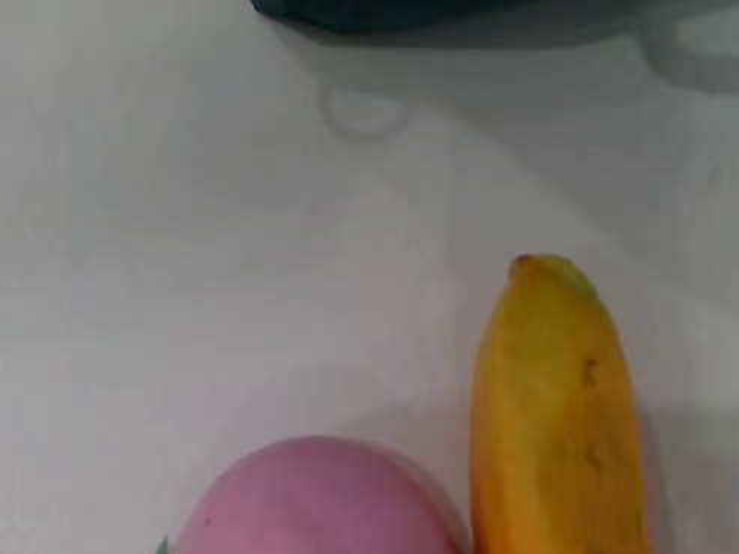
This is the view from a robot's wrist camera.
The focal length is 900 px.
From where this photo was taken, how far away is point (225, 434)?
Approximately 8.9 inches
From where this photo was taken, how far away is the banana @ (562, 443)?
Approximately 7.3 inches
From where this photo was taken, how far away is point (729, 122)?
Approximately 10.6 inches
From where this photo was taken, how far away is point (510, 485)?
Approximately 7.3 inches
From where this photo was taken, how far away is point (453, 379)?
Approximately 9.2 inches
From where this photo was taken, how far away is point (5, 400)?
Approximately 8.9 inches
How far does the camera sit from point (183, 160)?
Approximately 10.0 inches
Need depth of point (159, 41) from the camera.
Approximately 10.6 inches
